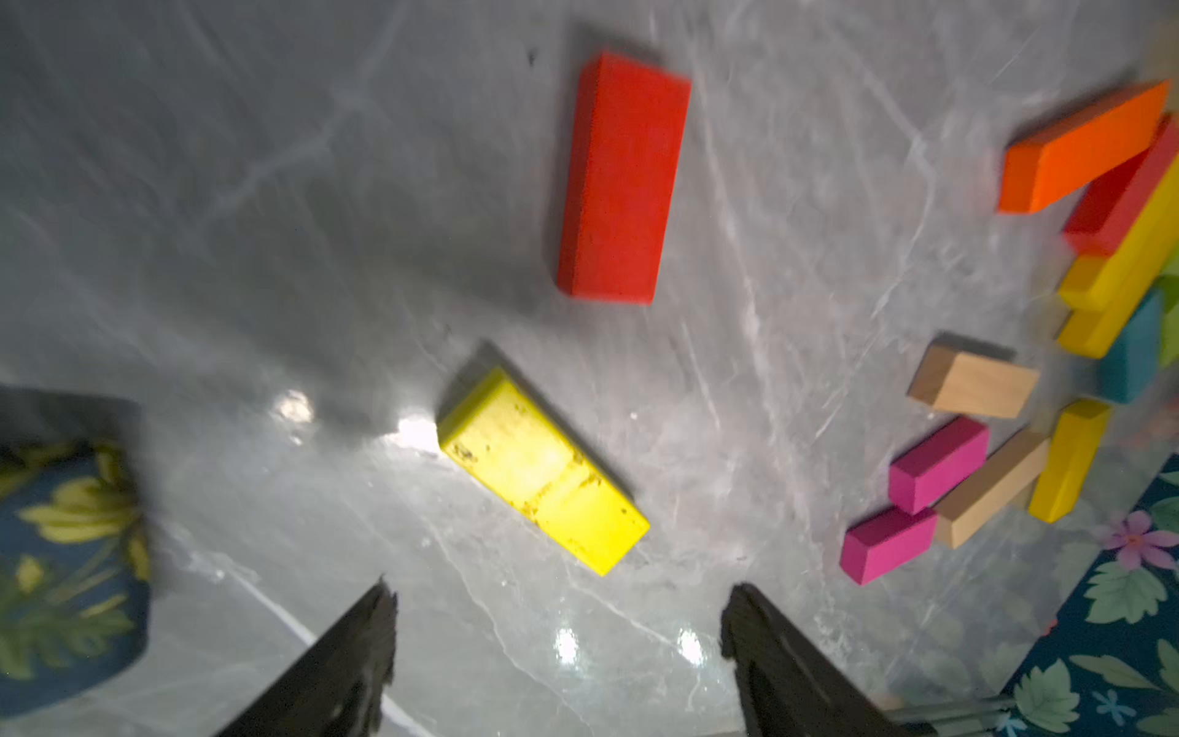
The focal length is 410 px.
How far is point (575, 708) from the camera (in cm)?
20.2
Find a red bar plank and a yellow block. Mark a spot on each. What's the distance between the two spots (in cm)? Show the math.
Red bar plank: at (632, 101), depth ≈ 11.0 cm
Yellow block: at (497, 436), depth ≈ 13.0 cm
Offset in the image plane ≈ 9.5 cm
Depth offset = 13.0 − 11.0 = 2.0 cm
Total distance = √(offset in the image plane² + depth offset²) = √(9.5² + 2.0²) = 9.7 cm
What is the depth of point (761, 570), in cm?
22.4
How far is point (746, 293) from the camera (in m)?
0.162
